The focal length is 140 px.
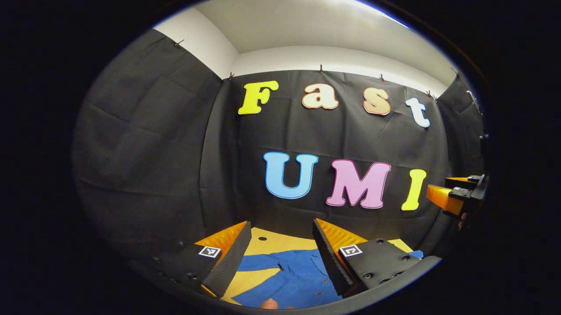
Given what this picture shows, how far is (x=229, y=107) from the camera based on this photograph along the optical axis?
1.00 metres

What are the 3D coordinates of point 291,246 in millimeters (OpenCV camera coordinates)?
(60, 570, 684)

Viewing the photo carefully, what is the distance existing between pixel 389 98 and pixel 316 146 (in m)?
0.67

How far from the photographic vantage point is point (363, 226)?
0.67 m

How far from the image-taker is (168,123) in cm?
63.8

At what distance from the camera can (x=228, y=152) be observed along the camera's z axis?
1.01 metres

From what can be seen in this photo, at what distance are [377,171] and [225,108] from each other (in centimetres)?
117.9

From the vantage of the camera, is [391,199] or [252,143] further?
[252,143]

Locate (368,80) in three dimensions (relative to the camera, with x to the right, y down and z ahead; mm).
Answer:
(620, -652, 681)

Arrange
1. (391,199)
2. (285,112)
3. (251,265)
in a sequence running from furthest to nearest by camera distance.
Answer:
1. (285,112)
2. (391,199)
3. (251,265)

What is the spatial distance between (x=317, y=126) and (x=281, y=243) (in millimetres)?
843

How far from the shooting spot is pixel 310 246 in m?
0.69

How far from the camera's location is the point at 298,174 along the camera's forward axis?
842 mm

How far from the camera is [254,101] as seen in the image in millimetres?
919

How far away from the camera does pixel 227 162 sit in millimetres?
1001

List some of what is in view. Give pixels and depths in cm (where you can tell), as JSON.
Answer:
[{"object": "blue garment", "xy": [293, 275]}, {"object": "table", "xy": [271, 239], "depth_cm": 75.8}]

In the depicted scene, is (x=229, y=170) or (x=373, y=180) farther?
(x=229, y=170)

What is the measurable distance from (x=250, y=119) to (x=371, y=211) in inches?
41.87
